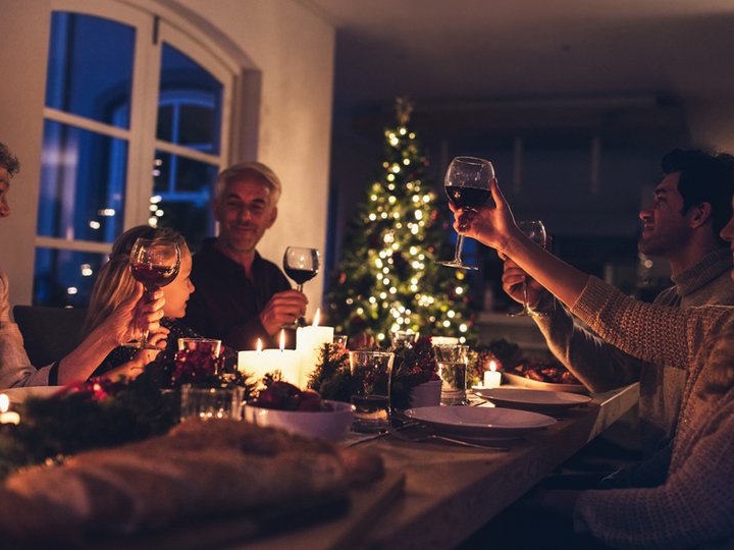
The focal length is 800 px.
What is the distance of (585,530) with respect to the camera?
1.40 m

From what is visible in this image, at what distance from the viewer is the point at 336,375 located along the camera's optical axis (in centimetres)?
149

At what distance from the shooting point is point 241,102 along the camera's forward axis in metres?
5.10

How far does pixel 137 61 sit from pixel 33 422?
362cm

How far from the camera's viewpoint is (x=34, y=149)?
3300mm

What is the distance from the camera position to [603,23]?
5465mm

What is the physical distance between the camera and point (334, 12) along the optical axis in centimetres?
559

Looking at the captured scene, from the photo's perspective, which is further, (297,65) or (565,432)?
(297,65)

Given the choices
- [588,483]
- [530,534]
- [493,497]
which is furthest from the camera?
[588,483]

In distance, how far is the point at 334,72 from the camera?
696cm

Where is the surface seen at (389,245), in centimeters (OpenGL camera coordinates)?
(16, 20, -550)

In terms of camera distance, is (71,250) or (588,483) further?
(71,250)

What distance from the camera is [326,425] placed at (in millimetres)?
1181

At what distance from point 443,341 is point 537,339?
18.5 ft

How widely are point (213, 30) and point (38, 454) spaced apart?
13.3ft

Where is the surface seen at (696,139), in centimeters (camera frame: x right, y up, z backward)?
(320, 132, -784)

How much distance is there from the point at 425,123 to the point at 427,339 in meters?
6.24

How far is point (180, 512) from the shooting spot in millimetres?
706

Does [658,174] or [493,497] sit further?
[658,174]

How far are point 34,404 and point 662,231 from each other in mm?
1831

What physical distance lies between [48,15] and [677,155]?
8.55 ft

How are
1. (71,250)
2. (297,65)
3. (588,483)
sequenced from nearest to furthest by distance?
(588,483) < (71,250) < (297,65)

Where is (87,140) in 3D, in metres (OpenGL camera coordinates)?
(-1.38, 0.67, -3.94)
